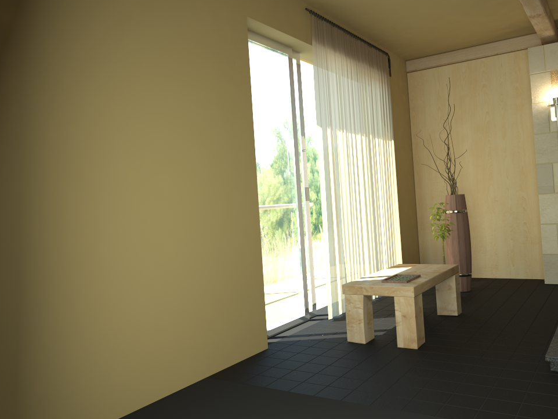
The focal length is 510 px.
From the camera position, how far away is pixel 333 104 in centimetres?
452

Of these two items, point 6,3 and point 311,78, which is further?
point 311,78

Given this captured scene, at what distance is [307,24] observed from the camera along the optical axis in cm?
427

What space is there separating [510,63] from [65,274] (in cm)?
521

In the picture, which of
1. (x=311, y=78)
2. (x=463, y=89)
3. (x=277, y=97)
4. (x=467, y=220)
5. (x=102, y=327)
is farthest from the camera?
(x=311, y=78)

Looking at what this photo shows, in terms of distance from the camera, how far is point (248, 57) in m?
3.56

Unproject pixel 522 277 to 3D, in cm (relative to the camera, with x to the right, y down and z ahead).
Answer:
(269, 75, 568)

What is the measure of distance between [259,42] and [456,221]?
8.75ft

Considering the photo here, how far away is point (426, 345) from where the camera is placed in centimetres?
340

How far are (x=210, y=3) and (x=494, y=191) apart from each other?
401cm

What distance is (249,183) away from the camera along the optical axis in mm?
3498

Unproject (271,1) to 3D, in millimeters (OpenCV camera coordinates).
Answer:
(-55, -1567, 3840)

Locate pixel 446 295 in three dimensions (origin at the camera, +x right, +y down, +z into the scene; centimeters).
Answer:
(136, 69, 418)

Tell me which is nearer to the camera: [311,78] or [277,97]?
[277,97]

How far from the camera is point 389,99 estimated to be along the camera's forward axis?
18.6 ft

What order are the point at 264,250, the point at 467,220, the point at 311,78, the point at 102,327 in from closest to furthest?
the point at 102,327 < the point at 264,250 < the point at 467,220 < the point at 311,78

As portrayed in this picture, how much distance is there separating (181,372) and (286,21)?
2695mm

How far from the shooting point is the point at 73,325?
7.67ft

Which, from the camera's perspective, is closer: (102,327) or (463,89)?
(102,327)

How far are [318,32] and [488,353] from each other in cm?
284

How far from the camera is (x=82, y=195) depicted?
7.88 ft

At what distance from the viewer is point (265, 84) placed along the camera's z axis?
158 inches

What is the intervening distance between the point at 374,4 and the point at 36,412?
3.90m
